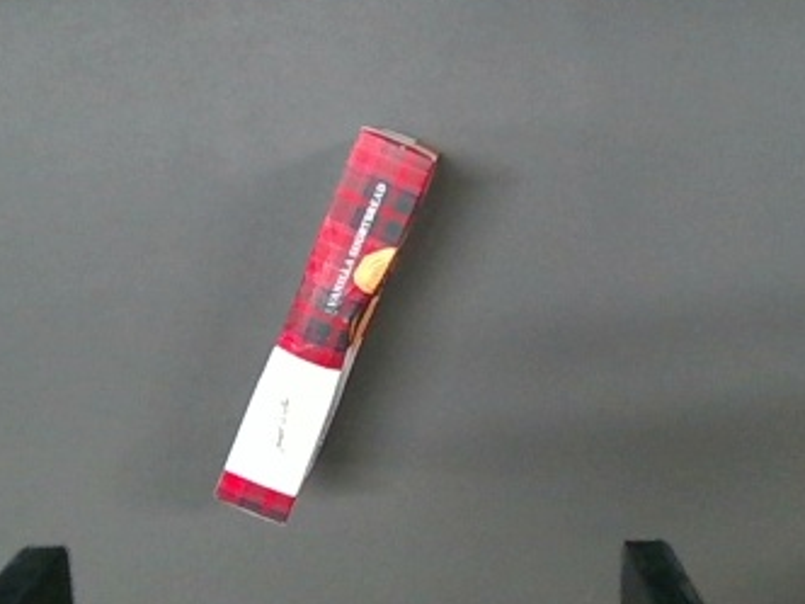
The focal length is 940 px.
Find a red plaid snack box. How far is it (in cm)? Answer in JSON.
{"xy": [389, 173], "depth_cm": 47.8}
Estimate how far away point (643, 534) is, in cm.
59.5
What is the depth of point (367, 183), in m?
0.48
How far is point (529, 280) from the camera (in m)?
0.56
